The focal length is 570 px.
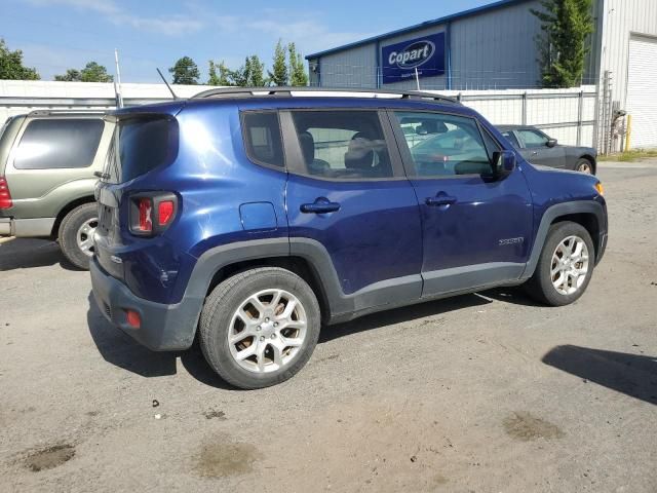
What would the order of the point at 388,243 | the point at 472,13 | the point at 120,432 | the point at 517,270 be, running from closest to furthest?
the point at 120,432, the point at 388,243, the point at 517,270, the point at 472,13

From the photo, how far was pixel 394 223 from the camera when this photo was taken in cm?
391

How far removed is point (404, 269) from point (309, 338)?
855 mm

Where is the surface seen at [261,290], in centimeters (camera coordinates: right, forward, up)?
(-41, 349, -27)

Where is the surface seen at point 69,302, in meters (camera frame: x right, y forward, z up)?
(-2.56, 5.64, -0.55)

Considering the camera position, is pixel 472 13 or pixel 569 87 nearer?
pixel 569 87

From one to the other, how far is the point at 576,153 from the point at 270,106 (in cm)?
1156

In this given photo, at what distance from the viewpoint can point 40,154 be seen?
21.9 feet

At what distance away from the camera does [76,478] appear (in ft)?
9.05

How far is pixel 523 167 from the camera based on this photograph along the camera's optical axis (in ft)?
15.2

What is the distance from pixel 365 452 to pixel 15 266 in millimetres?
6144

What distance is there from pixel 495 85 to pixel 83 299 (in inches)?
995

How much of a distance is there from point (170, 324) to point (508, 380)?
214 cm

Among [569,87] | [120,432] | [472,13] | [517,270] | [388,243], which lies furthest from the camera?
[472,13]

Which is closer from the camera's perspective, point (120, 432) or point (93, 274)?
point (120, 432)

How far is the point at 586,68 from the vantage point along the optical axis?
78.8ft

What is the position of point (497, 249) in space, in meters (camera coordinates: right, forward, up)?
(1.33, 4.48, -0.02)

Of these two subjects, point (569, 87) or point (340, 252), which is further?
point (569, 87)

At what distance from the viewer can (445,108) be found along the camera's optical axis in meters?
4.43

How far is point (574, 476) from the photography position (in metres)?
2.68

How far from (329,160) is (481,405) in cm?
181

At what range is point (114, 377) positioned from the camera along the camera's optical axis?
12.7 ft

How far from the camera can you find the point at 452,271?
168 inches
